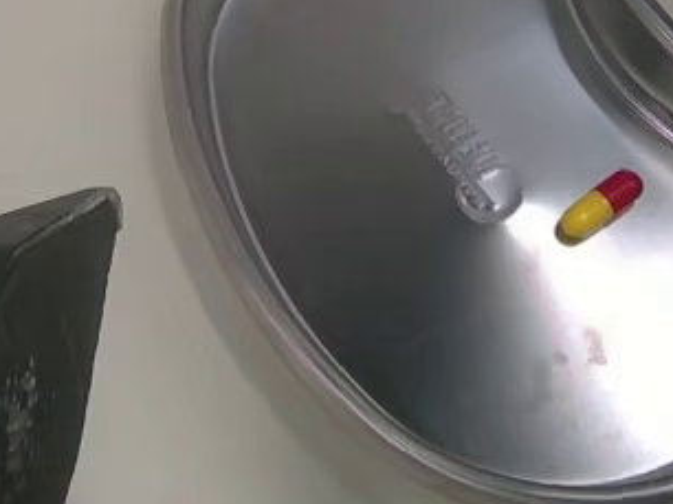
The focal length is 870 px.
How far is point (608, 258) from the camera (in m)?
0.192
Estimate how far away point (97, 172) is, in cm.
21.2
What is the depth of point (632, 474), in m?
0.170
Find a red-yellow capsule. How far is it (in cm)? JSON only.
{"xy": [608, 201], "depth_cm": 19.2}
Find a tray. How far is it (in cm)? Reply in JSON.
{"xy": [421, 47], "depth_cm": 22.1}
